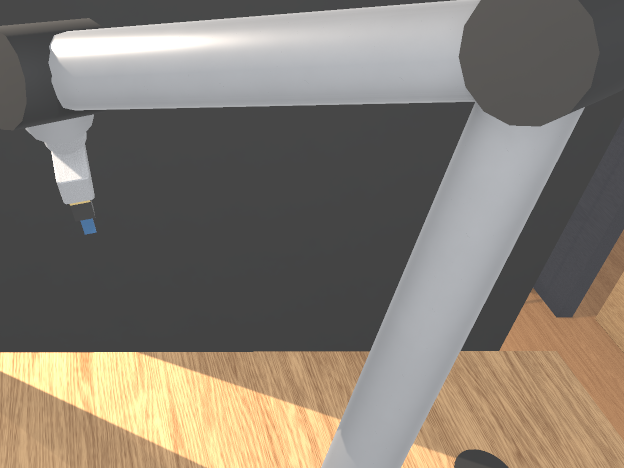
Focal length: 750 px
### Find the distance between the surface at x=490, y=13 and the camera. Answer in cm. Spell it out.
Fifty centimetres

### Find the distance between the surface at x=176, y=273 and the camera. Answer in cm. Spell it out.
One hundred thirty-one centimetres

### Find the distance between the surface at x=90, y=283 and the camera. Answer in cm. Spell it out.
One hundred twenty-seven centimetres

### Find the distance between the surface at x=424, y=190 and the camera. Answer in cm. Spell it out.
One hundred thirty-six centimetres

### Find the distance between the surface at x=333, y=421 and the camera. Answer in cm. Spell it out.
One hundred eighteen centimetres

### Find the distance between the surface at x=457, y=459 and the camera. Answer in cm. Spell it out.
One hundred eighteen centimetres

